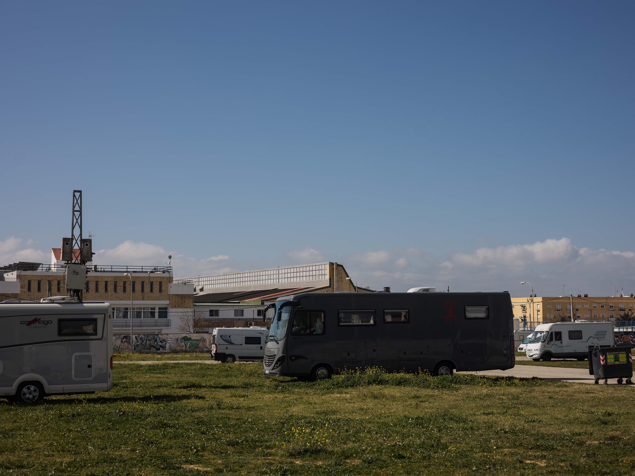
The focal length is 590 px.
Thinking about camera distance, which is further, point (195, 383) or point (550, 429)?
point (195, 383)

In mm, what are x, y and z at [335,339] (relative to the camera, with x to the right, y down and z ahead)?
(670, 3718, 21303)

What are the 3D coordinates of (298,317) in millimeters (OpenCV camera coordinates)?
(-691, 2857, 21120)

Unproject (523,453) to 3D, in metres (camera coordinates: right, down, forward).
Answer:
(3.11, 3.27, 8.78)

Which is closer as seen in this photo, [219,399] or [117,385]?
[219,399]

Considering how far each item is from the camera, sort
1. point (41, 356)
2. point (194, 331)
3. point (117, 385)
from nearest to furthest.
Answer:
point (41, 356) → point (117, 385) → point (194, 331)

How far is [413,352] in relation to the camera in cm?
2170

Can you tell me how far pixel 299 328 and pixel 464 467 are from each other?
13264 millimetres

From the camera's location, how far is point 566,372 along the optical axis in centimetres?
2708

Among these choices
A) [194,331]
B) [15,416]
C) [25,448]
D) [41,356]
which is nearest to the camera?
[25,448]

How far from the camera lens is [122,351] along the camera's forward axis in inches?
2252

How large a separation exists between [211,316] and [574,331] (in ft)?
161

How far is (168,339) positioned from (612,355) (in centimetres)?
4633

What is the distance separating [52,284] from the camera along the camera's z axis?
7099 centimetres

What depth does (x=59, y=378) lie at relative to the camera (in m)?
16.3

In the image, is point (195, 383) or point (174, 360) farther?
point (174, 360)

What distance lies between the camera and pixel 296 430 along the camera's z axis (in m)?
10.9

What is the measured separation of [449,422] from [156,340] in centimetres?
5043

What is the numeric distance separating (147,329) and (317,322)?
182 feet

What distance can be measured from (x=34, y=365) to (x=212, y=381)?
306 inches

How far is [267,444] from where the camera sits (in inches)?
388

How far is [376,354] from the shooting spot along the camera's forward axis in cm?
2158

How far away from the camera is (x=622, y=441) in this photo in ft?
29.8
